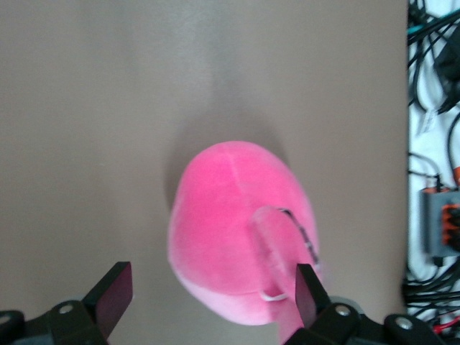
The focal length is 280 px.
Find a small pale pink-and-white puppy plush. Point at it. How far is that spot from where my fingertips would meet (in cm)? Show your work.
Where the fingertips would meet: pixel (214, 280), depth: about 16.4 cm
Small pale pink-and-white puppy plush: pixel (237, 244), depth: about 20.0 cm
Ahead = object depth - fingertip depth = 20.0 - 16.4 = 3.6 cm
Right of the fingertips: about 1.4 cm
Down from the fingertips: about -1.3 cm
Straight-line distance = sqrt(ahead^2 + right^2 + down^2) = sqrt(3.6^2 + 1.4^2 + (-1.3)^2) = 4.1 cm
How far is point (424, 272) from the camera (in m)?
0.40
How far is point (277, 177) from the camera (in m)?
0.23
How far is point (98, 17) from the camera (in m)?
0.29
